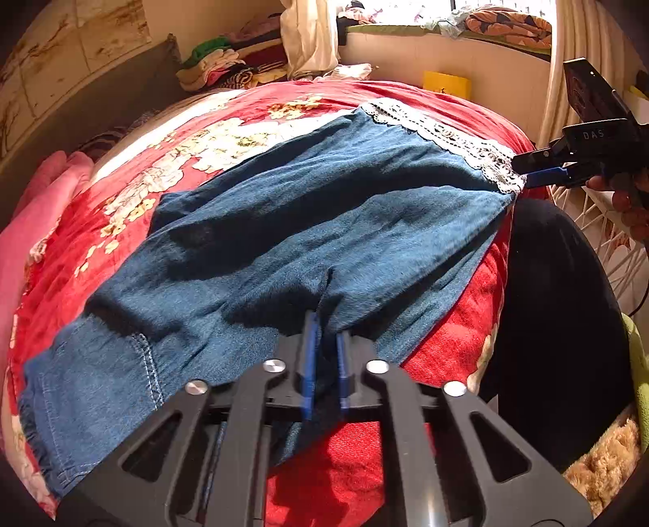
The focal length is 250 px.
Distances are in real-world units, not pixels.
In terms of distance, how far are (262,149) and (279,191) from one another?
15.7 centimetres

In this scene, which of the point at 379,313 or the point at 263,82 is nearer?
the point at 379,313

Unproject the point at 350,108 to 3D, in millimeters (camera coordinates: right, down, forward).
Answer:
(40, -221, 321)

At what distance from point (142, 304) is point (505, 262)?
26.4cm

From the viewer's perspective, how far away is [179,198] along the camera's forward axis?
17.1cm

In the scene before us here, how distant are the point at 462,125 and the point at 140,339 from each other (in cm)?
41.4

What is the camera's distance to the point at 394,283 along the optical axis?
0.387ft

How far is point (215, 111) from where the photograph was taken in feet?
1.732

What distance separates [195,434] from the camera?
0.153 feet

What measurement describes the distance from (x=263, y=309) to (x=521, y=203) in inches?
10.89

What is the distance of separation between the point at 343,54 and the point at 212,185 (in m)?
1.994

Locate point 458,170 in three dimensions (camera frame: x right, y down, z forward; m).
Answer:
(0.111, -0.073, 0.175)

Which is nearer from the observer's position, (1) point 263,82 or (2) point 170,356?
(2) point 170,356

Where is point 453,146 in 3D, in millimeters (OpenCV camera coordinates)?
(125, -108, 201)

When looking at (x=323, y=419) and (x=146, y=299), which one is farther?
(x=146, y=299)

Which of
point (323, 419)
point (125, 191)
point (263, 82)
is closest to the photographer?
point (323, 419)

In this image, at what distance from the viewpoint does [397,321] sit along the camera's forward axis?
0.387 feet

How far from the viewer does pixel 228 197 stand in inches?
6.12

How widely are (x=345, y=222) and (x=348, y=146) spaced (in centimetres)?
9.1

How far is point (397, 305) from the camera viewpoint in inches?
4.71

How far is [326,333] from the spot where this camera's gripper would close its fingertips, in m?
0.024

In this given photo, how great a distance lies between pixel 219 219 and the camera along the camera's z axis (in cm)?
14.2

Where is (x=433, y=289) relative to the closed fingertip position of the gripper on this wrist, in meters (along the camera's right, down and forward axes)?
(0.062, -0.017, 0.000)

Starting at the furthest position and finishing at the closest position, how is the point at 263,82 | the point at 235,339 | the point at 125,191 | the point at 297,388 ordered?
the point at 263,82
the point at 125,191
the point at 235,339
the point at 297,388

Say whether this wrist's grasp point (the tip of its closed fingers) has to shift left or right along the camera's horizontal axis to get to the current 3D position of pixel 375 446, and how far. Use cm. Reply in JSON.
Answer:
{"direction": "right", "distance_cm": 2.4}

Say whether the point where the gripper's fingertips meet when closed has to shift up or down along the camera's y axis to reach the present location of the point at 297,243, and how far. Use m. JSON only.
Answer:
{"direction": "up", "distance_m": 0.044}

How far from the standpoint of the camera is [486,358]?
134 mm
